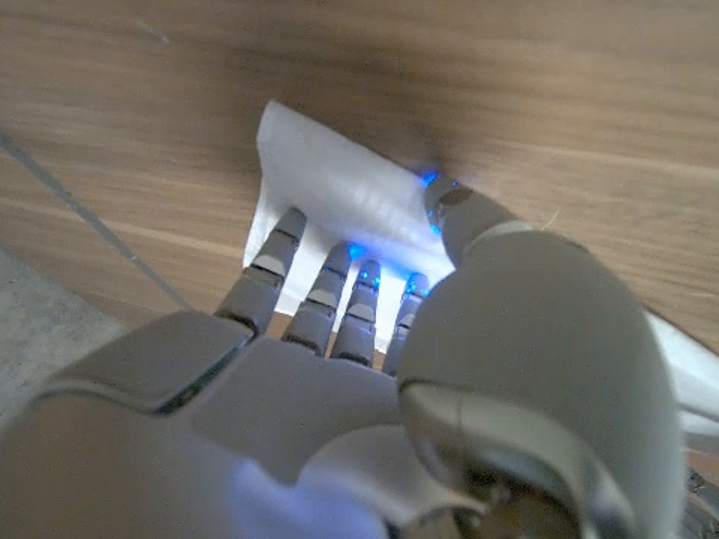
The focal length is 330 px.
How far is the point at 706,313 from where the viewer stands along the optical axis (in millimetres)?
129

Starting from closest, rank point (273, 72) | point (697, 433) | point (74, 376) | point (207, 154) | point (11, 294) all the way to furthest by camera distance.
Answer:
point (74, 376)
point (273, 72)
point (207, 154)
point (697, 433)
point (11, 294)

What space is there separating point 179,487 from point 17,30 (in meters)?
0.147

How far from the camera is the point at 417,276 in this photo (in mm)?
148

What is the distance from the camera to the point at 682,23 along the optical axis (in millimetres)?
70

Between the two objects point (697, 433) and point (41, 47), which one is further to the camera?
point (697, 433)

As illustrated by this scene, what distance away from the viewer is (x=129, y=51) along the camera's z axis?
0.367 feet

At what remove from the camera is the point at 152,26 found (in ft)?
0.341

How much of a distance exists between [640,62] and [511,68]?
1.17 inches

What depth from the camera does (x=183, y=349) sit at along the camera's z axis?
0.214 ft

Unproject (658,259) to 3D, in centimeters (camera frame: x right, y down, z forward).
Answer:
(11.1, -0.3, 11.6)

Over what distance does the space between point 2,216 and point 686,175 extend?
33.4 centimetres

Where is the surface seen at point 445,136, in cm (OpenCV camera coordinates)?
(2.7, -3.8, 10.4)

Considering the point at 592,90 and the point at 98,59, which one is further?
the point at 98,59

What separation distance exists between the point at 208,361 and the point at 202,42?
0.088 m

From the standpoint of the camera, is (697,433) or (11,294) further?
(11,294)

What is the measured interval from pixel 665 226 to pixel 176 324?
146 millimetres

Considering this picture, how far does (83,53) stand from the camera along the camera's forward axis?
0.117 metres

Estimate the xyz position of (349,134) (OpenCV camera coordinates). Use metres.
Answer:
(-0.003, -0.042, 0.113)

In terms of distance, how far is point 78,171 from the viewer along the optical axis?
0.544ft

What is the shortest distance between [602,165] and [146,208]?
19.6 cm

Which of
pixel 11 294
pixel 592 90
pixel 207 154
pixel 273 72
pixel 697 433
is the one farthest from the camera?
pixel 11 294

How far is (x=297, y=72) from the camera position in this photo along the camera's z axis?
4.04 inches
